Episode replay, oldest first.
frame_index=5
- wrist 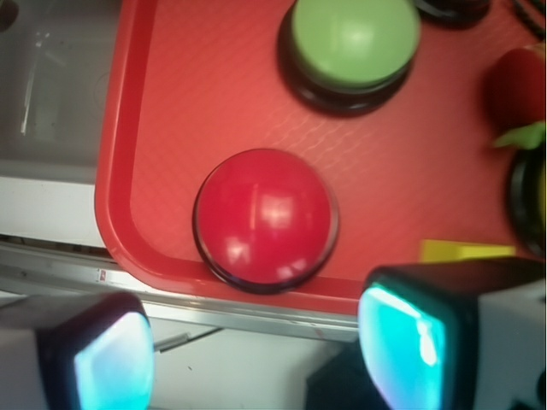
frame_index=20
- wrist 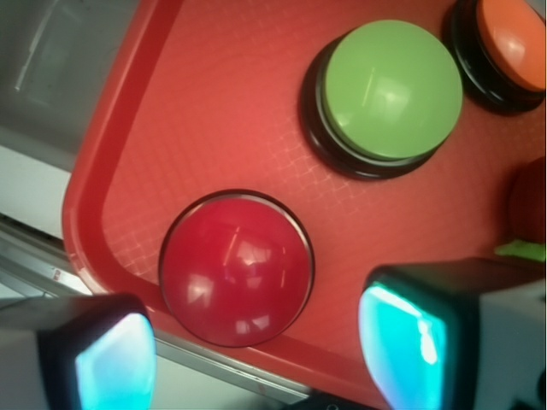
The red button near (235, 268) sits 129mm from the camera.
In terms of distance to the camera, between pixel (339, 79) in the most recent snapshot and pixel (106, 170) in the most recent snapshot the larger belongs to pixel (106, 170) in the most recent snapshot.
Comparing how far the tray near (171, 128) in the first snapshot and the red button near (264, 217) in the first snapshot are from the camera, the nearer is the red button.
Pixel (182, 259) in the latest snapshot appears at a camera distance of 132mm.
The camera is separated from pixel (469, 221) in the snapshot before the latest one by 177mm.
